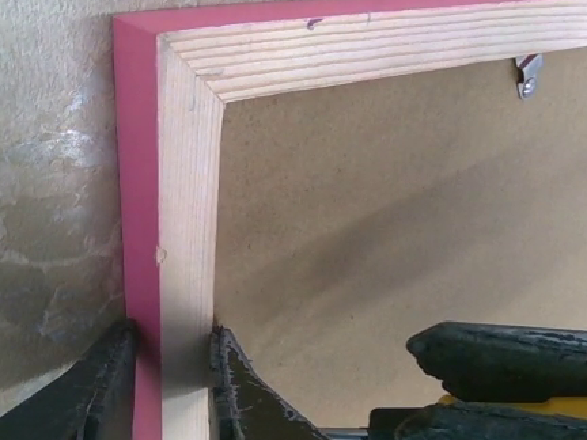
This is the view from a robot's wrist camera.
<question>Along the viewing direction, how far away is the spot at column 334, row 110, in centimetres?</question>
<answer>~14.3 cm</answer>
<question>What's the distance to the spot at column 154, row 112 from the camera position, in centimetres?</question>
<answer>~10.4 cm</answer>
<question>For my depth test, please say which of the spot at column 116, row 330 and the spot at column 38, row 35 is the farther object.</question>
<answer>The spot at column 116, row 330</answer>
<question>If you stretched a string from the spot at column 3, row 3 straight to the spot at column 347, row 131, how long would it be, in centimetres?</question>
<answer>~8.4 cm</answer>
